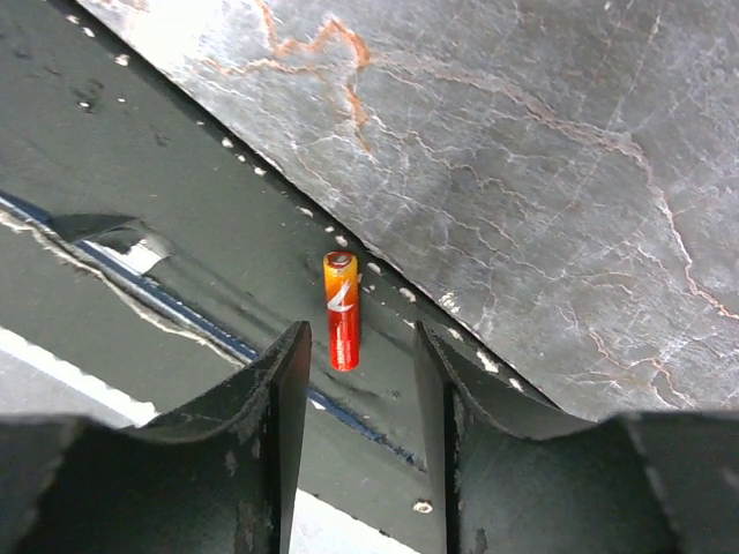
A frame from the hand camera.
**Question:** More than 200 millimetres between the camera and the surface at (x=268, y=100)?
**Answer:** No.

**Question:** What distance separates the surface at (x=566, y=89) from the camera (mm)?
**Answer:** 117 millimetres.

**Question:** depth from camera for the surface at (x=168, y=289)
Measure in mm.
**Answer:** 155 millimetres.

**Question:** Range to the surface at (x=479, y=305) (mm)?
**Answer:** 154 millimetres.

